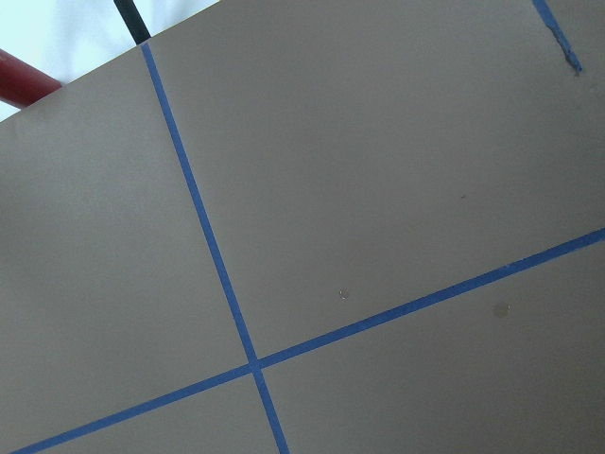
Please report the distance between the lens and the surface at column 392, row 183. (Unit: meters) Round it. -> 0.44
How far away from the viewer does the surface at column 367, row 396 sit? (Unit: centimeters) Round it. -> 43
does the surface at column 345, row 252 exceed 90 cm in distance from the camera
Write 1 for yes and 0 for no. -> 0
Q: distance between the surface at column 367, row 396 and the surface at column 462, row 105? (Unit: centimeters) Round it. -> 30
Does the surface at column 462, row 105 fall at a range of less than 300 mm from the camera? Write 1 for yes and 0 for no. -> 0
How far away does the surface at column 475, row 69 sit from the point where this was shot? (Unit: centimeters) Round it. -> 44
